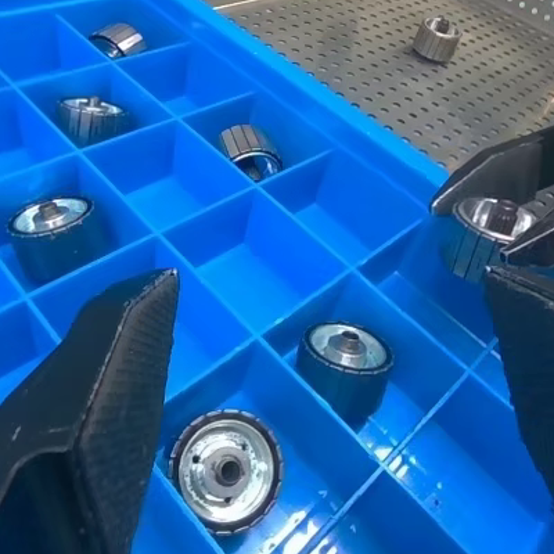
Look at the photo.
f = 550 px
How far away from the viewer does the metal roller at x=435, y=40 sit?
43.3 centimeters, roughly.

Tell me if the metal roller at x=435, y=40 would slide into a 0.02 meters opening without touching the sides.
Nope.

